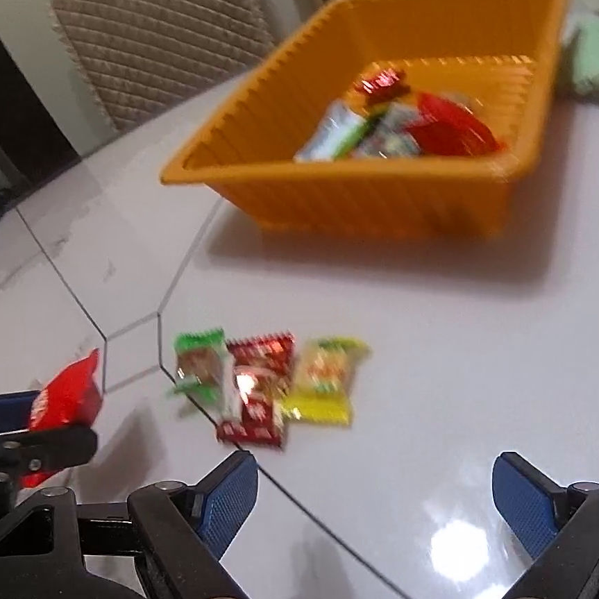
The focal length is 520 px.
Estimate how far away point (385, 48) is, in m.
0.414
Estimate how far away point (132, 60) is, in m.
0.929
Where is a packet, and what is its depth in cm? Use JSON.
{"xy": [319, 387], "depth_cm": 23.0}
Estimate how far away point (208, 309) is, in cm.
29.9
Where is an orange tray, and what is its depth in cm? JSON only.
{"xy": [481, 39], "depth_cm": 37.6}
